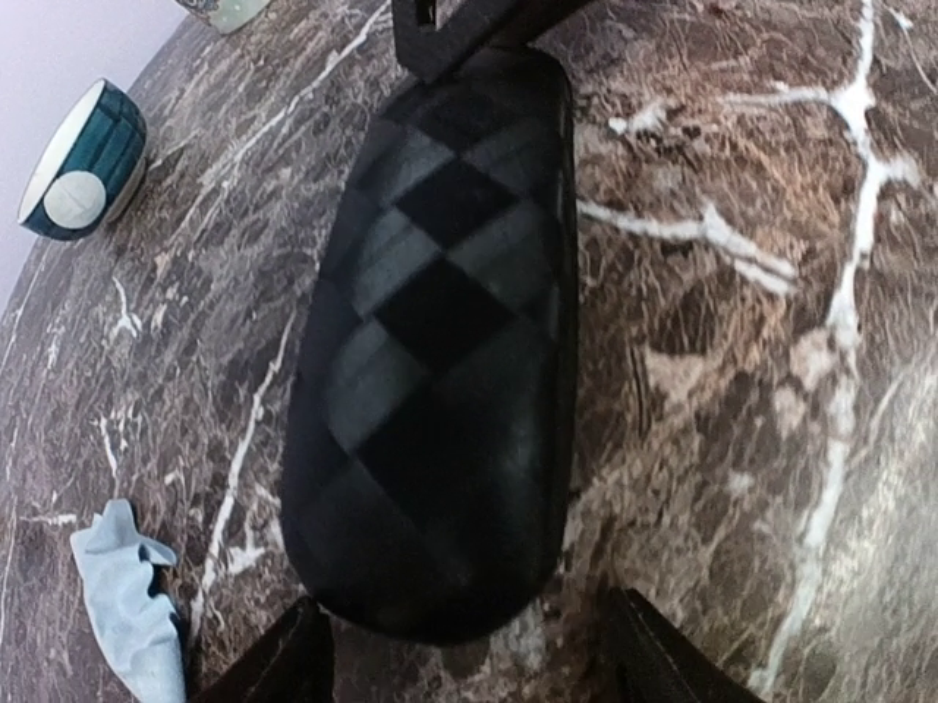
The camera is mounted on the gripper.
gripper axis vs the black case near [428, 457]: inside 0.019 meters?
No
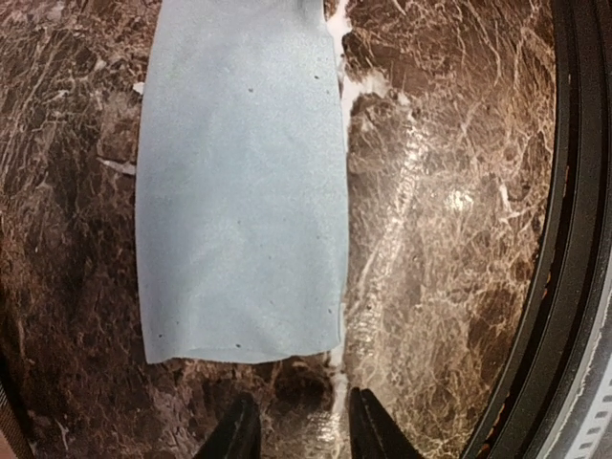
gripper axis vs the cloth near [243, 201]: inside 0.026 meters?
No
